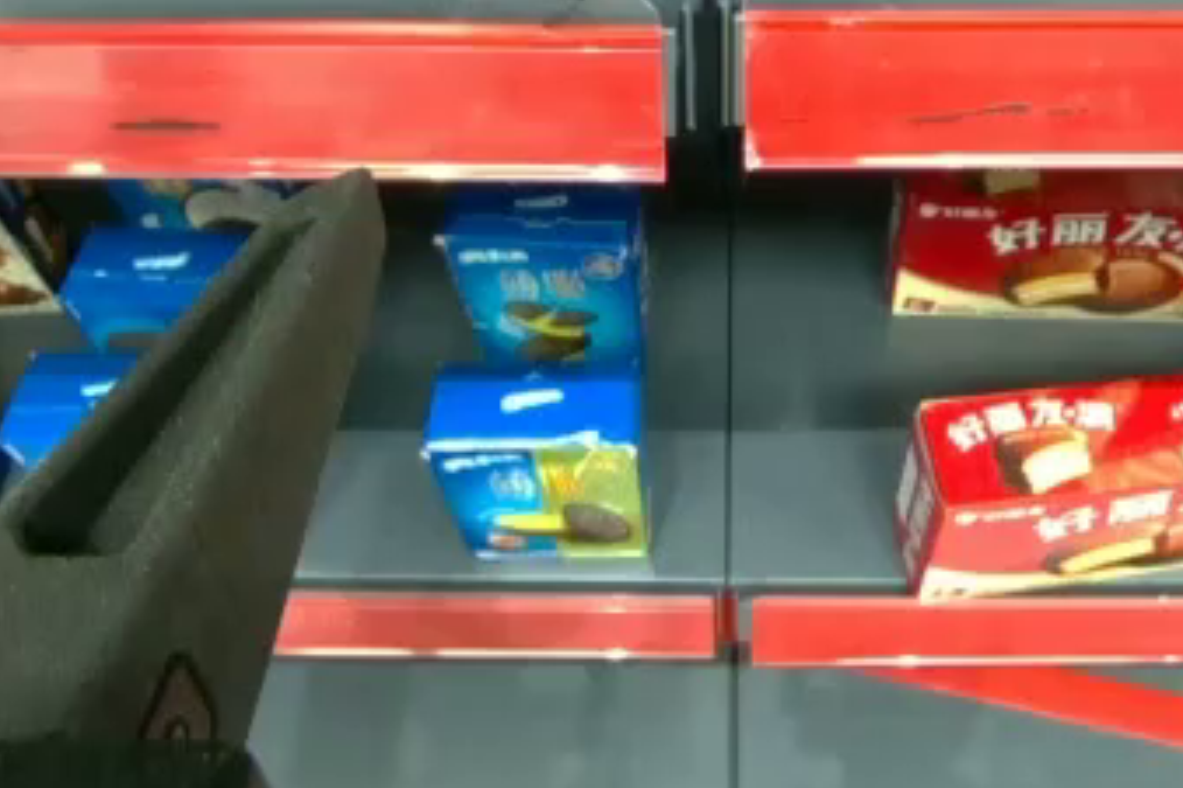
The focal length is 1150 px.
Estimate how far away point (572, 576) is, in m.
0.58
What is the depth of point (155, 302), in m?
0.57
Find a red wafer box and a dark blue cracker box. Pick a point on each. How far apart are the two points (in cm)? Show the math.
Red wafer box: at (1121, 478), depth ~ 50.5 cm
Dark blue cracker box: at (64, 386), depth ~ 49.0 cm
Gap in the image plane ~ 46.1 cm
Depth gap = 50.5 - 49.0 = 1.5 cm
Straight-line distance = sqrt(gap in the image plane**2 + depth gap**2) = sqrt(46.1**2 + 1.5**2) = 46.1 cm
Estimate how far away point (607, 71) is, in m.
0.28
